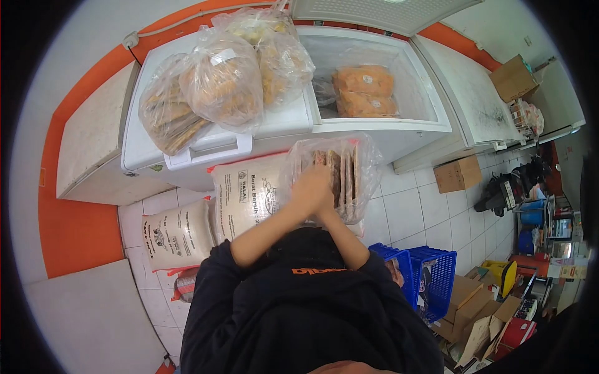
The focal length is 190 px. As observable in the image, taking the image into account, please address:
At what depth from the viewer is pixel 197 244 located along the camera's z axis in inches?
34.66

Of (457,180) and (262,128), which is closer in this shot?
(262,128)

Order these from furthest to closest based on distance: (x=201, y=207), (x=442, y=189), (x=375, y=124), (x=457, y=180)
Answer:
(x=442, y=189)
(x=457, y=180)
(x=201, y=207)
(x=375, y=124)

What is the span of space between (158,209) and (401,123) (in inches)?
67.57

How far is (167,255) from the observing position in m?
0.855

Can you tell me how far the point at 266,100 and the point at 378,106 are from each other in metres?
0.766

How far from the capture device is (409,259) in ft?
3.525

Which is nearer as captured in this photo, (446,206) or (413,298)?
(413,298)

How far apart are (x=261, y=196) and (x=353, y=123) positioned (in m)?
0.425

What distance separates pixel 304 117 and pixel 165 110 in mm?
406

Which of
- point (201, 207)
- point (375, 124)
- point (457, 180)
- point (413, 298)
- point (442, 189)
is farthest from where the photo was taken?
point (442, 189)

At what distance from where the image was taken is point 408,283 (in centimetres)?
113.8

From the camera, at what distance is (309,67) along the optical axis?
42.7 cm

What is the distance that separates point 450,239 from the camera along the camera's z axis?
1520 mm

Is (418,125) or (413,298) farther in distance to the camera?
(413,298)

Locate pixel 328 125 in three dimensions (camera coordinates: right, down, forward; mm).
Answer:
(84, -242, 616)

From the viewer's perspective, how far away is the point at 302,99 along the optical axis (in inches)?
21.59

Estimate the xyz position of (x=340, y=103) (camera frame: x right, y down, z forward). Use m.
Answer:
(0.219, -0.544, 1.012)

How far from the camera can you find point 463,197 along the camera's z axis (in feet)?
5.083

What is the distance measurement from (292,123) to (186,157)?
34.4 centimetres

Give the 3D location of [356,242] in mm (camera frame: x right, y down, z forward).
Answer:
(117, 100, 403)

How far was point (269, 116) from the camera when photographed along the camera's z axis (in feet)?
1.728

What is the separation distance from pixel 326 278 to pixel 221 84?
422mm
